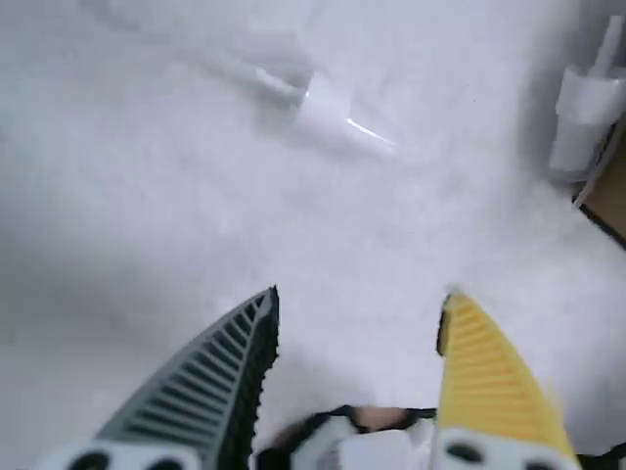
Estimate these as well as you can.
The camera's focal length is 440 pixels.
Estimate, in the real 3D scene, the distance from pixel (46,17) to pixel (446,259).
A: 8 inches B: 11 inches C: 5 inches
A
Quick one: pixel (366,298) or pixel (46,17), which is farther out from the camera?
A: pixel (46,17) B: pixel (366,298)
B
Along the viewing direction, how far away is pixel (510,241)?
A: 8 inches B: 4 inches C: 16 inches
A
